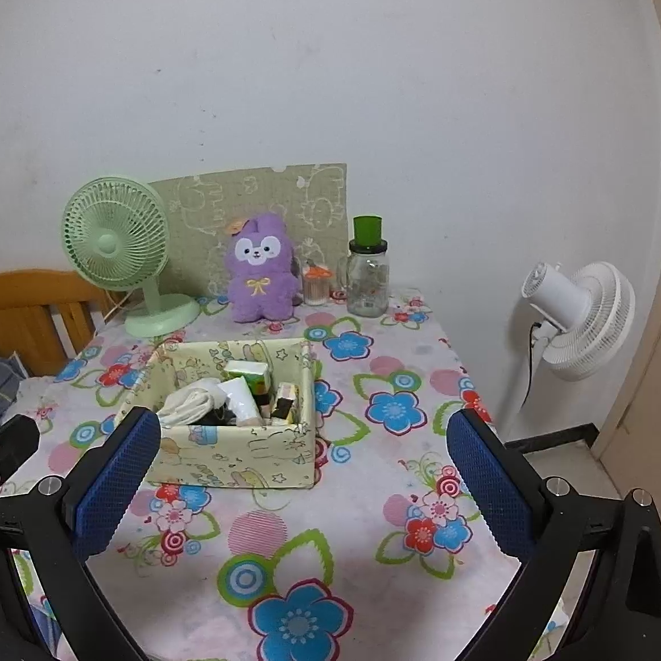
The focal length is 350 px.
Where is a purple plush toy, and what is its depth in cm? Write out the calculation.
Position in the image: (259, 270)
Endpoints: (228, 270), (292, 265)
Size in the image = √((292 − 228)² + (270 − 265)²) = 64 px
Physical size ≈ 12.8 cm
Depth = focal length × physical size ÷ size in the image = 350 × 12.8 ÷ 64 = 70.0 cm
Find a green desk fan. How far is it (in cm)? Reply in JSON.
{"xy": [117, 251], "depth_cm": 54.0}
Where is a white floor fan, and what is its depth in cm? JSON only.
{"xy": [578, 319], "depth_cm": 59.5}
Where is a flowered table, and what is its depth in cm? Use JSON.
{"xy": [362, 490], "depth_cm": 33.2}
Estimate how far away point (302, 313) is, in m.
0.706
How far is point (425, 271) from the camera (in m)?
0.780
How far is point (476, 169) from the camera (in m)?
0.669
